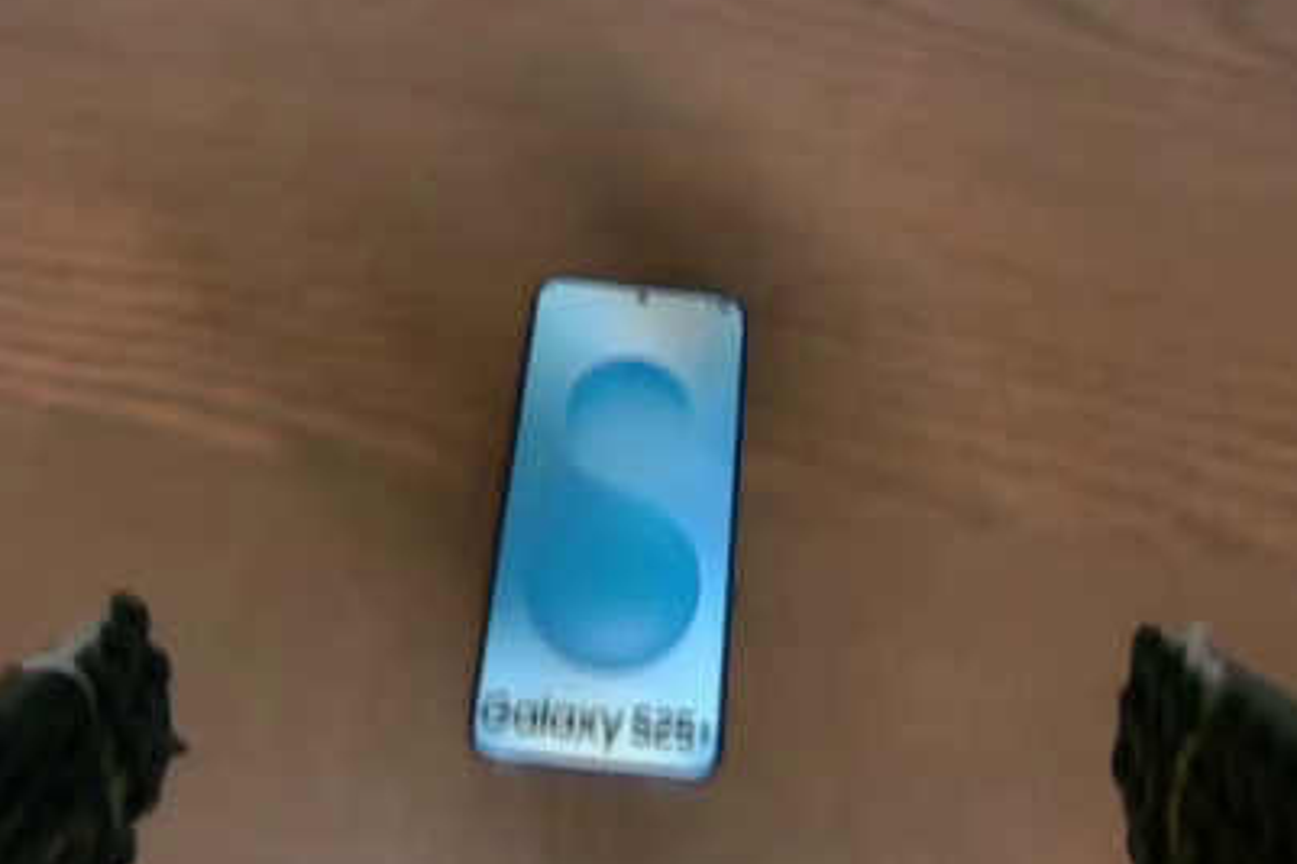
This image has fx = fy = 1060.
[INFO] the phone at (603,661) grasp width: 7.4 centimetres
[INFO] the phone at (603,661) z-depth: 31.5 centimetres
[INFO] approx. length of the phone at (603,661): 15.4 centimetres
